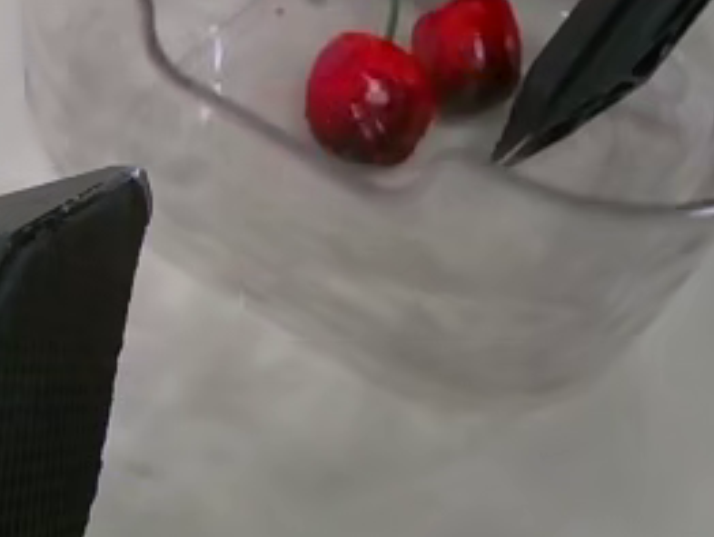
What's the distance from my viewpoint to point (434, 42)? Tell me briefly.
About 269 millimetres.

What's the camera's distance to point (366, 170)? Tell me briefly.
Looks like 254 millimetres.

What's the range from the camera to point (461, 361)? Answer in a sentence.
I'd say 233 millimetres.

Is it point (222, 66) or point (28, 522) that's closer to the camera? Answer in a sentence.
Point (28, 522) sits closer.

Estimate depth: point (309, 4). Answer in a sentence.
The camera is 290 millimetres from point (309, 4).

